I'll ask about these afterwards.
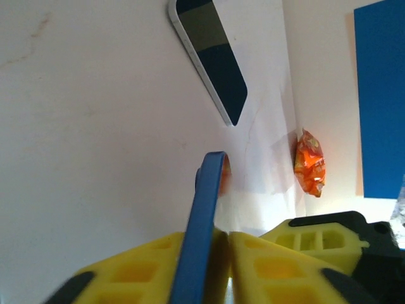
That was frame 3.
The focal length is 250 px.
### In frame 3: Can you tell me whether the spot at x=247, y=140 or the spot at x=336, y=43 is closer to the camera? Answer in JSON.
{"answer": "spot at x=247, y=140"}

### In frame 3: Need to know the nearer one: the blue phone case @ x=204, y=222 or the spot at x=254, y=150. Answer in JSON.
{"answer": "blue phone case @ x=204, y=222"}

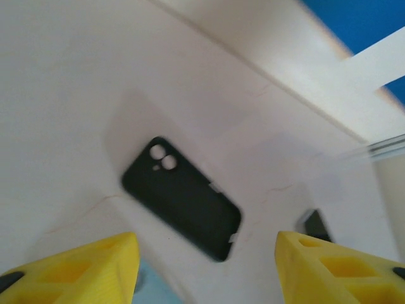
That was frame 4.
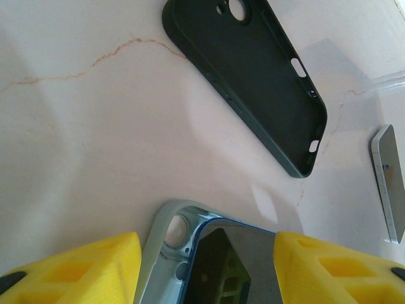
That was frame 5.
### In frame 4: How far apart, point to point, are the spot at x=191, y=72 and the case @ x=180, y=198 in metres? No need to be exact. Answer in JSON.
{"answer_m": 0.18}

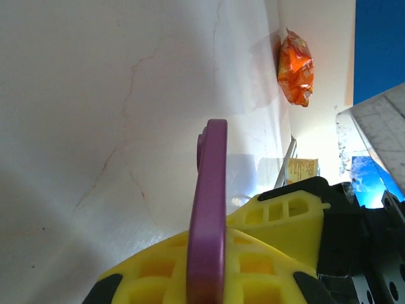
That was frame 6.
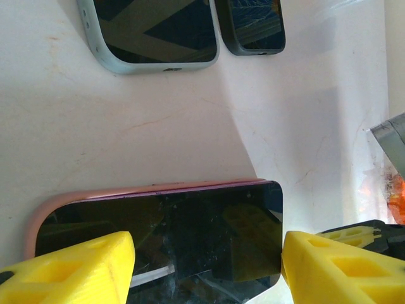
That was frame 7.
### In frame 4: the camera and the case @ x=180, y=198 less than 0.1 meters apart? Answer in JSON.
{"answer": false}

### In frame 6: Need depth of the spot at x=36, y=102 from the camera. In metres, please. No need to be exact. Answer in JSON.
{"answer_m": 0.10}

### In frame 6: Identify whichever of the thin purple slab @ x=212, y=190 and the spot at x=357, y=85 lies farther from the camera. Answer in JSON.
{"answer": "spot at x=357, y=85"}

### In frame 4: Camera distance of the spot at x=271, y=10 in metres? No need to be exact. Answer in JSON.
{"answer_m": 0.37}

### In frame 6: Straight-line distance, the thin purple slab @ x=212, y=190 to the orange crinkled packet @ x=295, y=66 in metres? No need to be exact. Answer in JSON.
{"answer_m": 0.41}

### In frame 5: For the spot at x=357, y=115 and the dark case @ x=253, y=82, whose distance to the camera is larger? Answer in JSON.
{"answer": "spot at x=357, y=115"}

